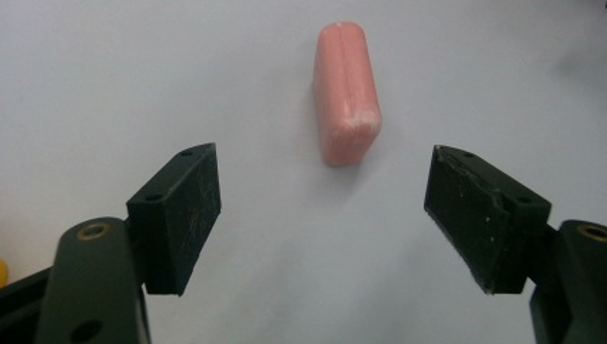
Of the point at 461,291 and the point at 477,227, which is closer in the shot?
the point at 477,227

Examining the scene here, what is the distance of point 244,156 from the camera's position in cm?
21.2

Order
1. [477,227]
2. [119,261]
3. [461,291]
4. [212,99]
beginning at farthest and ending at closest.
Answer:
[212,99], [461,291], [477,227], [119,261]

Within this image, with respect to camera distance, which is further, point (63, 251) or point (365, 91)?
point (365, 91)

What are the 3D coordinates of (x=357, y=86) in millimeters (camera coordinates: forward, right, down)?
(173, 30, -48)

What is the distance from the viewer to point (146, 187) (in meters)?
0.079

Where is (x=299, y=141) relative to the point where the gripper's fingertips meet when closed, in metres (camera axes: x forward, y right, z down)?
(0.109, -0.007, -0.017)

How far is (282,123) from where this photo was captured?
221mm

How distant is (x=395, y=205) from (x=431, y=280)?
1.97 inches

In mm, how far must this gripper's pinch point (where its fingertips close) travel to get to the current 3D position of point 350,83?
83

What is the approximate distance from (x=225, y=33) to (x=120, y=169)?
130 mm

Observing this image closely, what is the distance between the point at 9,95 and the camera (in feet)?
0.719

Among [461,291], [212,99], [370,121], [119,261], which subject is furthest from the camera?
[212,99]

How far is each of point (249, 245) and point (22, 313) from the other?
13.4cm

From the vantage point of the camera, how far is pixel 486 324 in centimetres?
18.3

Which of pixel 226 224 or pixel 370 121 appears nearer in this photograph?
pixel 370 121

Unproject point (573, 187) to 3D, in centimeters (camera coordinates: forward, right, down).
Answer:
(21.5, 18.8, 1.0)

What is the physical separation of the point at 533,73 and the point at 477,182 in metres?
0.228

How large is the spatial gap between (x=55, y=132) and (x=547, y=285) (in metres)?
0.272

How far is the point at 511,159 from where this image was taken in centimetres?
21.9

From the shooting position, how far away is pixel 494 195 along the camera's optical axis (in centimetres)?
7.7

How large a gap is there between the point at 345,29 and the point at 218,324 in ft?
0.624

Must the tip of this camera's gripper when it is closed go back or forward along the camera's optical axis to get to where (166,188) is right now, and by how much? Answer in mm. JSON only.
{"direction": "back", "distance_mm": 30}

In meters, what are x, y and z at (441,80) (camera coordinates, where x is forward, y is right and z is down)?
(0.238, 0.106, -0.070)

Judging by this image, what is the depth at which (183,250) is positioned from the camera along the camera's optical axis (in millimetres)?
82

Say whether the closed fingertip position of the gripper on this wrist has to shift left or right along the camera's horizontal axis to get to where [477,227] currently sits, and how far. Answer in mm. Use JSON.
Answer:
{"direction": "right", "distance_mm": 42}

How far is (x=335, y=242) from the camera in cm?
19.5
